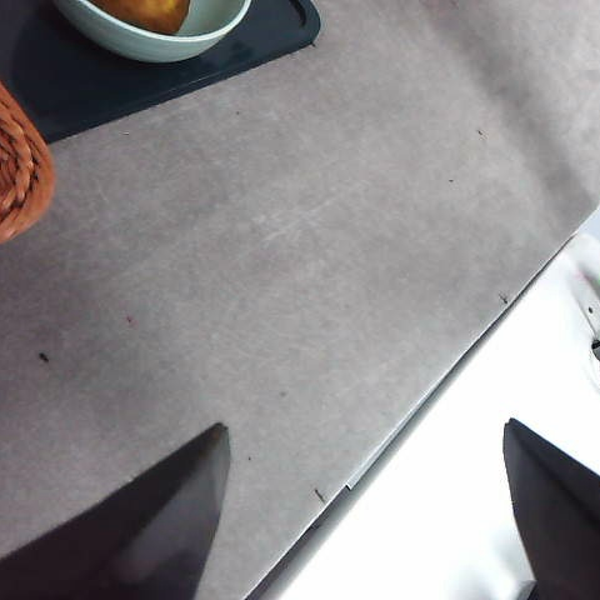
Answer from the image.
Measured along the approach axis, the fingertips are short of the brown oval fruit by 10 in.
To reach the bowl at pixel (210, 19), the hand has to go left.
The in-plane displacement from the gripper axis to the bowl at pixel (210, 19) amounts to 4 in to the left and 4 in up.
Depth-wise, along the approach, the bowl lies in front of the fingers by 12 in.
